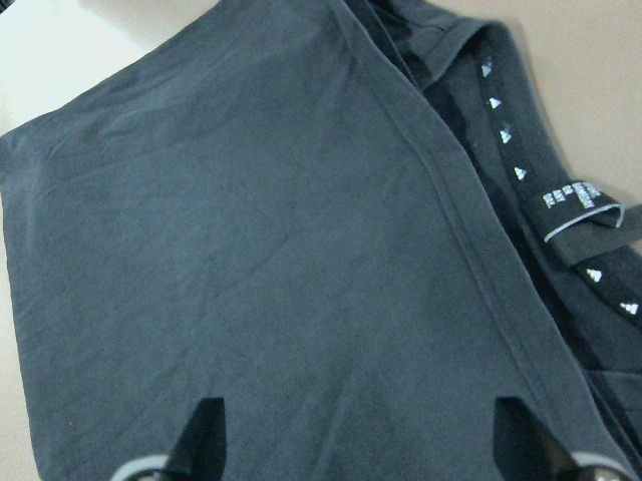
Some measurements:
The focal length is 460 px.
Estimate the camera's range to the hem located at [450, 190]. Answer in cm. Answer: 23.0 cm
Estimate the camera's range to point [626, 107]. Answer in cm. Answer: 21.6 cm
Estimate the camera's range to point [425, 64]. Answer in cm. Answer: 25.3 cm
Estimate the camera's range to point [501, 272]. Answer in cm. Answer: 21.1 cm
